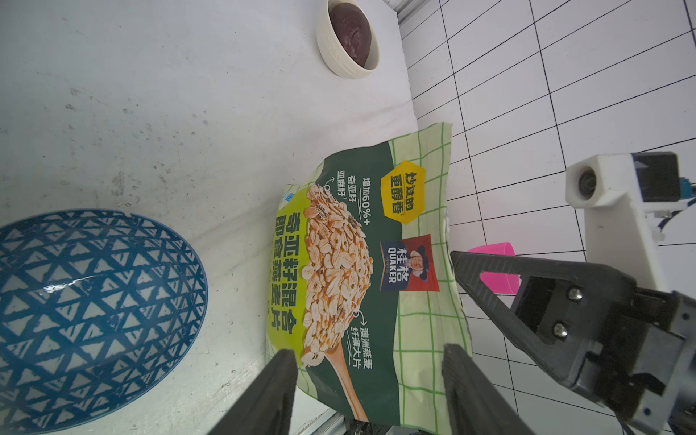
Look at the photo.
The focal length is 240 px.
I'm trying to tell which is farther from the camera, the spot at pixel (332, 32) or the breakfast bowl near (95, 319). -> the spot at pixel (332, 32)
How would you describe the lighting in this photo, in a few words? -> Dim and fairly even
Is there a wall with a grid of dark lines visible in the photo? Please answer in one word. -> Yes
Which would the camera see as farther away: the spot at pixel (598, 97) or the spot at pixel (282, 319)? -> the spot at pixel (598, 97)
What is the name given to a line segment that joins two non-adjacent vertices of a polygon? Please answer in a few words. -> A diagonal
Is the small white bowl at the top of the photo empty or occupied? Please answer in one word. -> Occupied
Could you figure out which of the spot at pixel (446, 76) and the spot at pixel (75, 388) is farther away? -> the spot at pixel (446, 76)
